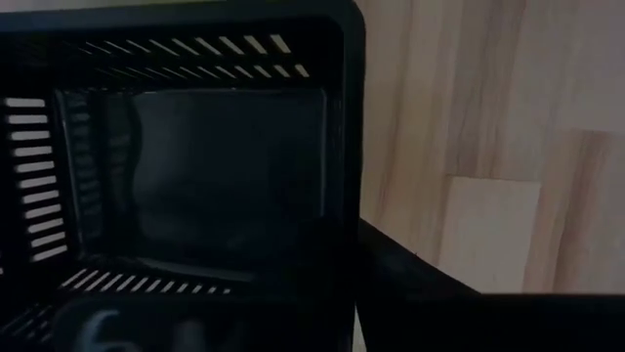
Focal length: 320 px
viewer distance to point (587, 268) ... 147 millimetres
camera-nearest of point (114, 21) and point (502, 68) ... Point (114, 21)
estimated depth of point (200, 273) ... 179 millimetres
